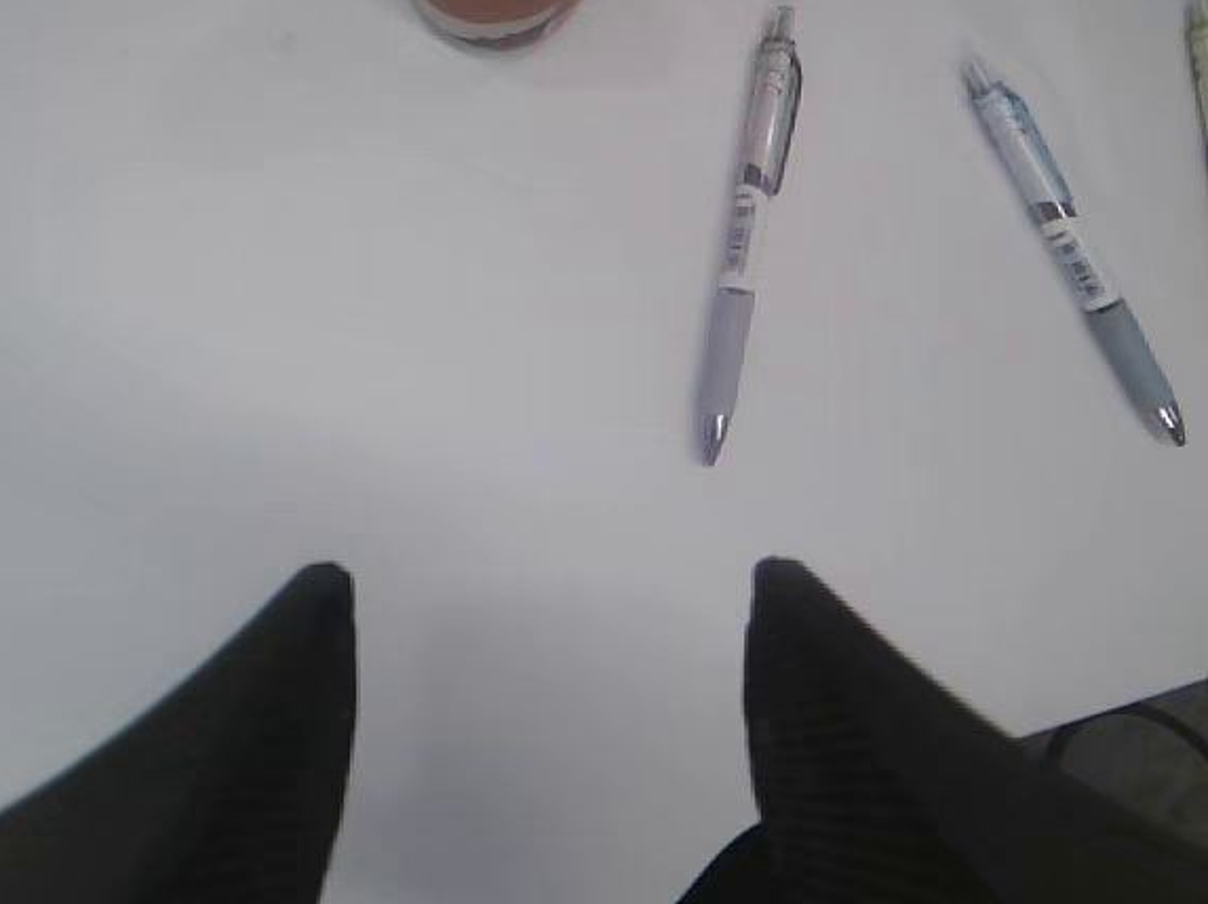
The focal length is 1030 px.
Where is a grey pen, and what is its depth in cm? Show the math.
Position in the image: (1008, 123)
Opposite edges: (976, 60), (1177, 443)
Span in the image = sqrt((1177 - 976)^2 + (443 - 60)^2) = 433 px
True span ≈ 14.1 cm
Distance from the camera = focal length * true span / span in the image = 1030 * 14.1 / 433 = 33.5 cm
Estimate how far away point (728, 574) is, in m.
0.308
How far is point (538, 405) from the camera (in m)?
0.298
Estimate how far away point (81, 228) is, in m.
0.274
